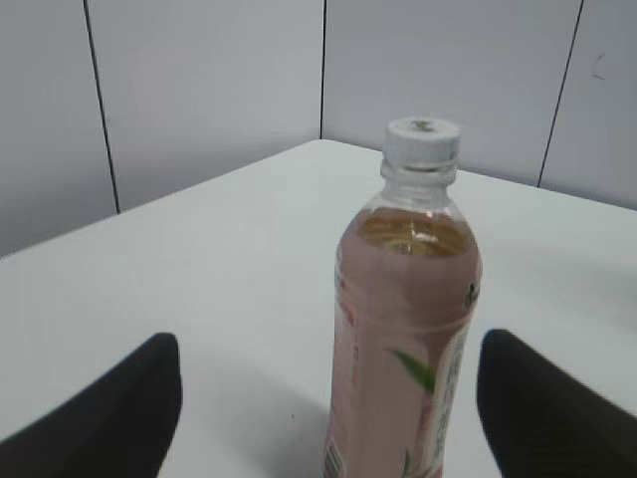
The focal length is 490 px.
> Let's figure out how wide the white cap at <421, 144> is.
Around 0.028 m
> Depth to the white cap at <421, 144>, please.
Around 0.183 m
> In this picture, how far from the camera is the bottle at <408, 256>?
Around 0.191 m
